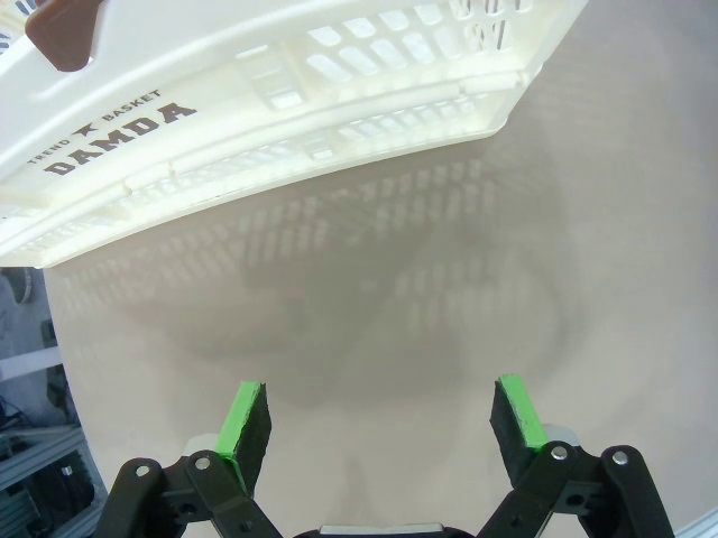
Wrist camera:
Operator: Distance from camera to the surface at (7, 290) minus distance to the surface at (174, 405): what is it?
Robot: 38.3 inches
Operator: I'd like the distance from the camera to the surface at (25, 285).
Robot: 48.3 inches
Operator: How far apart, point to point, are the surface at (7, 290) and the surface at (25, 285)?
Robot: 5.6 inches
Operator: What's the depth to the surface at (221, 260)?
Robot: 10.2 inches
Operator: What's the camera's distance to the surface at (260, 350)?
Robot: 10.2 inches
